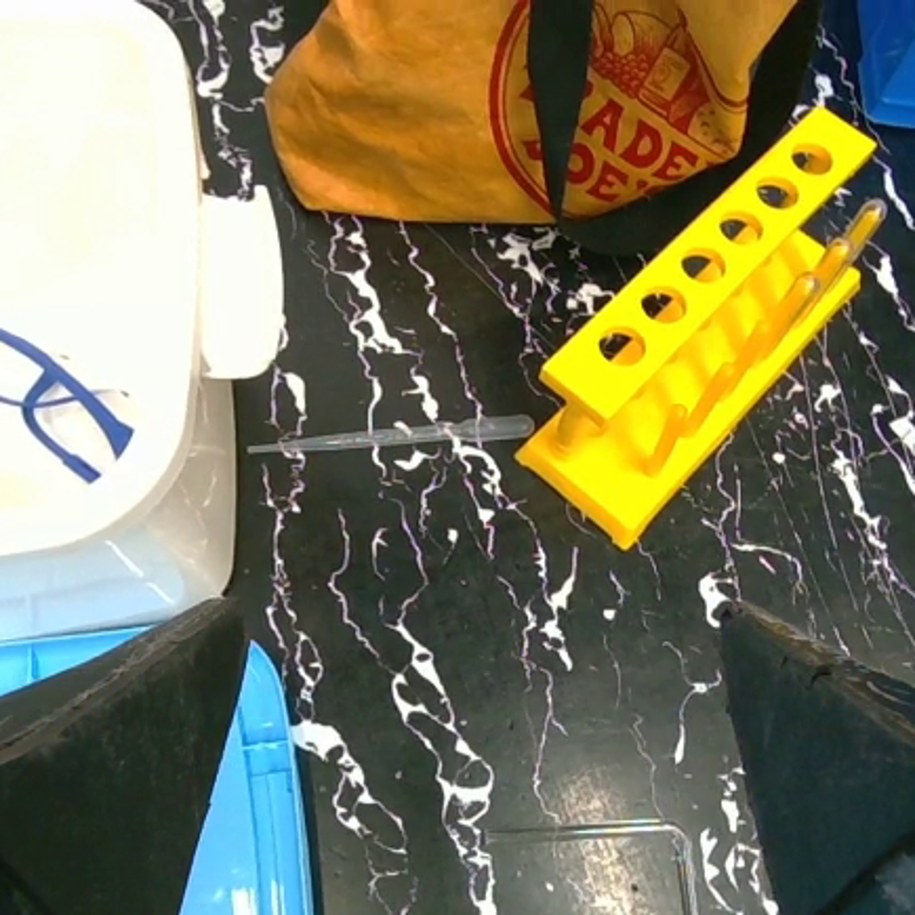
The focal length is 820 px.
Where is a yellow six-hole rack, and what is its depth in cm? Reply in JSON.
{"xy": [705, 314], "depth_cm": 38.4}
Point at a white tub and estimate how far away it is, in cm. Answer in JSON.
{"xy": [213, 276], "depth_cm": 30.2}
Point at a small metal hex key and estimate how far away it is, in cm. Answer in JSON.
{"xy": [625, 834], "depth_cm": 38.3}
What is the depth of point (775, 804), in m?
0.120
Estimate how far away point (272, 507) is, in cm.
43.1
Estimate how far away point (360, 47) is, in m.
0.411
